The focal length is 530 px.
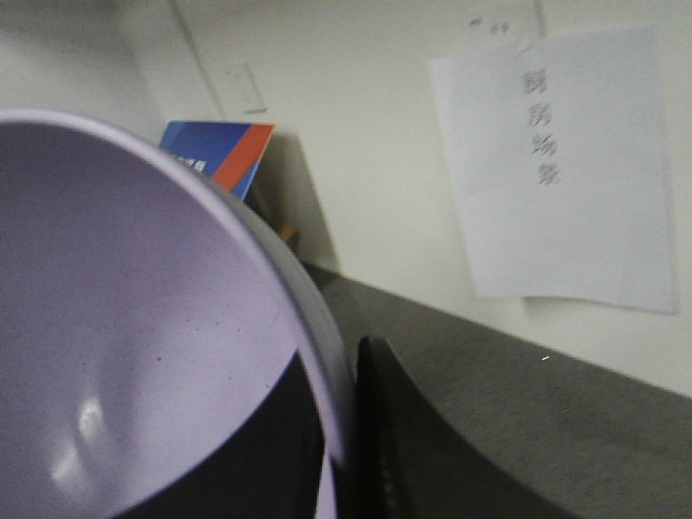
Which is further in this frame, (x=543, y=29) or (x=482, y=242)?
(x=482, y=242)

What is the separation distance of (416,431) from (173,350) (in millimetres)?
105

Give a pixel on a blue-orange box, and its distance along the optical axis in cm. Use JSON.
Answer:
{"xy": [217, 156], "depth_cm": 102.6}

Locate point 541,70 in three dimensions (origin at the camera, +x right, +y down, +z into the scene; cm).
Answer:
(18.9, -17.1, 52.6)

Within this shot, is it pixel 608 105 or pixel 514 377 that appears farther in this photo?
pixel 514 377

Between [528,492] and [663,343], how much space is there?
0.614 m

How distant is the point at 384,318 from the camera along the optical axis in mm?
935

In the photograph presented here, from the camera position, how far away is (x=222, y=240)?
0.140 meters

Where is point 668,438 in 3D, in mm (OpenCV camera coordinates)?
(341, 205, 574)

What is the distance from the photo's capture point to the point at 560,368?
710 mm

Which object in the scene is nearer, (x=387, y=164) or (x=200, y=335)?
(x=200, y=335)

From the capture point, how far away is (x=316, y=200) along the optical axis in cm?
96.2

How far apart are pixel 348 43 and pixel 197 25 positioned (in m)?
0.382

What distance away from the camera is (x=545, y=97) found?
53.6 centimetres

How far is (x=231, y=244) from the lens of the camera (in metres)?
0.139

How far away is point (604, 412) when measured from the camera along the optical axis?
2.062ft

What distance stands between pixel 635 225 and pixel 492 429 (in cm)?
29.1

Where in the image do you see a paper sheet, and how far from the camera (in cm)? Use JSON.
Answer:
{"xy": [561, 162], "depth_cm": 55.8}

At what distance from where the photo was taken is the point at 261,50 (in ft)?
2.825
